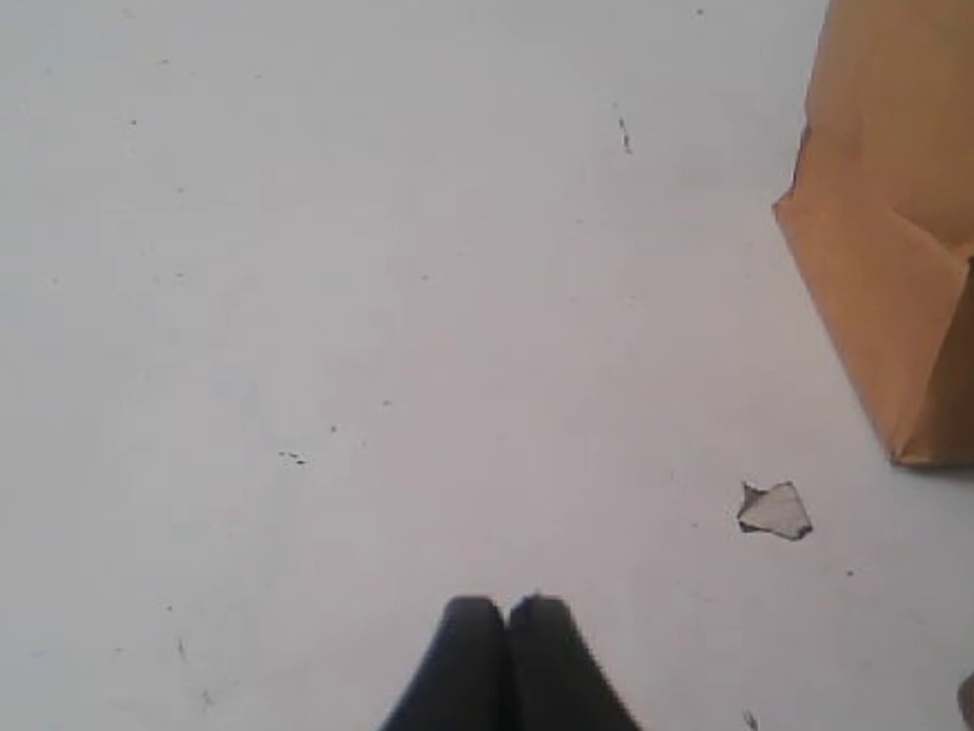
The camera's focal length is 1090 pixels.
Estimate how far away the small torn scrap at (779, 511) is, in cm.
30.7
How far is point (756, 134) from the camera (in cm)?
47.2
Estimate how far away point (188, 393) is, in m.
0.343
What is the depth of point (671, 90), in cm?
50.1
